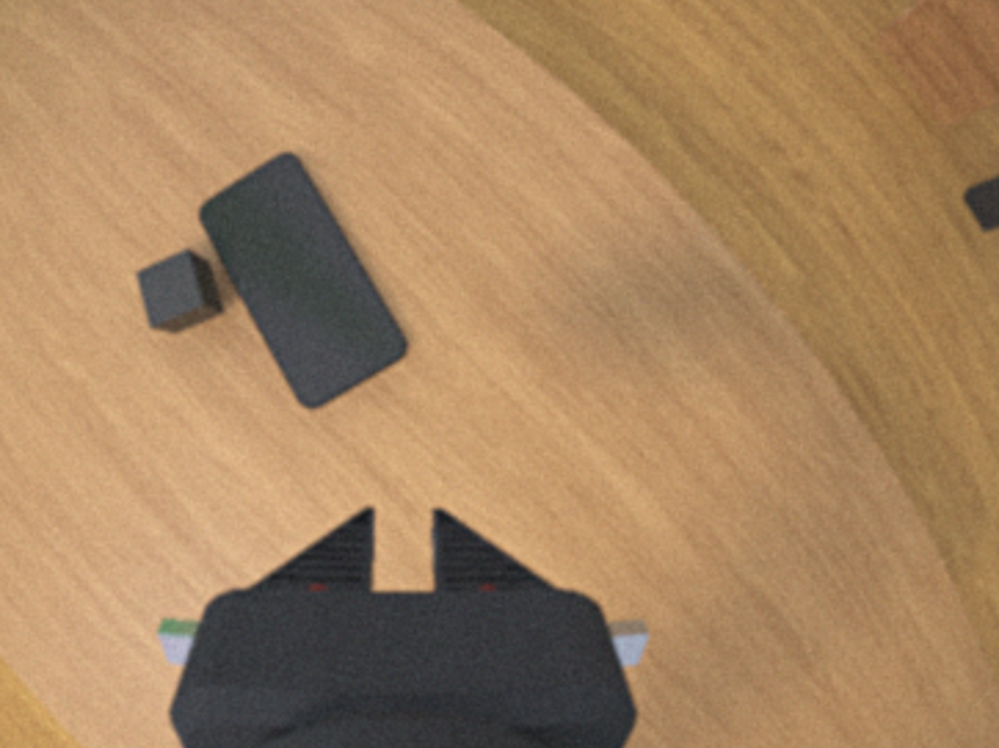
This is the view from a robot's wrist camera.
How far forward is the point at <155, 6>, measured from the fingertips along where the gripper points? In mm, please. 286 mm from the fingertips.
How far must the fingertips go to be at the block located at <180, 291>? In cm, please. Estimated at 20.1 cm.
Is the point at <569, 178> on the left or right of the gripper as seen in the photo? The point at <569, 178>? right.
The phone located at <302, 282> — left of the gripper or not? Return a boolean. true
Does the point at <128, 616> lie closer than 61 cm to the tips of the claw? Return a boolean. true
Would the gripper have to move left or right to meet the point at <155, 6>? Left.
